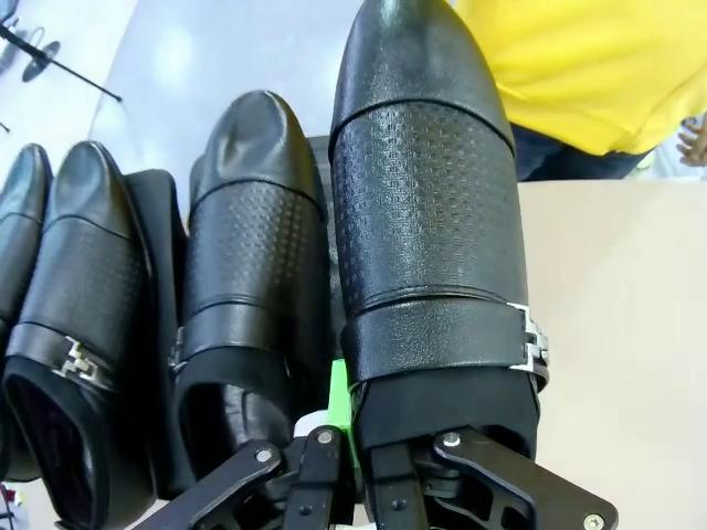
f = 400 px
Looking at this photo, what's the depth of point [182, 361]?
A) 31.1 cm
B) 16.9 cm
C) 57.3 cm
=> B
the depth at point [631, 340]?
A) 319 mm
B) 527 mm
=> A
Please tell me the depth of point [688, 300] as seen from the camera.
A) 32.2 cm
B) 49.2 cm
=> A
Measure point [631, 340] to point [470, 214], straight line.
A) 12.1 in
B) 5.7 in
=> A
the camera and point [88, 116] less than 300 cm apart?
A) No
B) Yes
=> B
